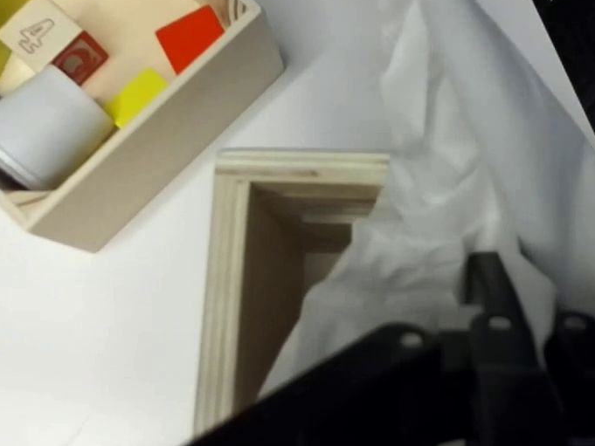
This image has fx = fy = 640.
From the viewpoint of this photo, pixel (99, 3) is 35cm away.
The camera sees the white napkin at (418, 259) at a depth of 17cm.
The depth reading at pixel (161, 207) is 33cm.
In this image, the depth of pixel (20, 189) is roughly 30cm.
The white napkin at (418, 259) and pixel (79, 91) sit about 19cm from each other.
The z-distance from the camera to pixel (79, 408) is 32cm.
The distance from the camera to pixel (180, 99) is 28cm.
